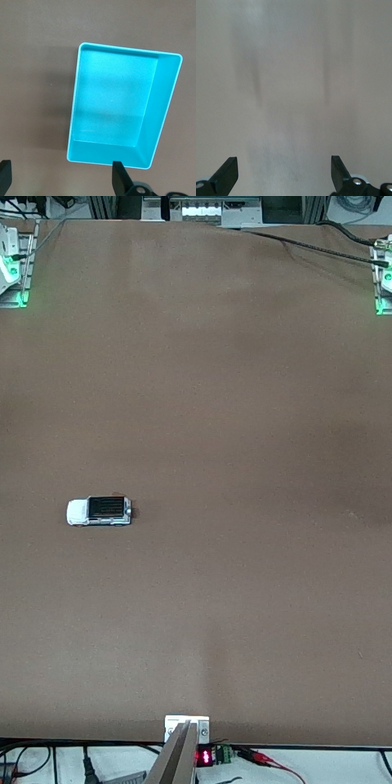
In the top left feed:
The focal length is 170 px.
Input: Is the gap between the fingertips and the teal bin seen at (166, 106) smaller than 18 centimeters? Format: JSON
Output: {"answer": false}
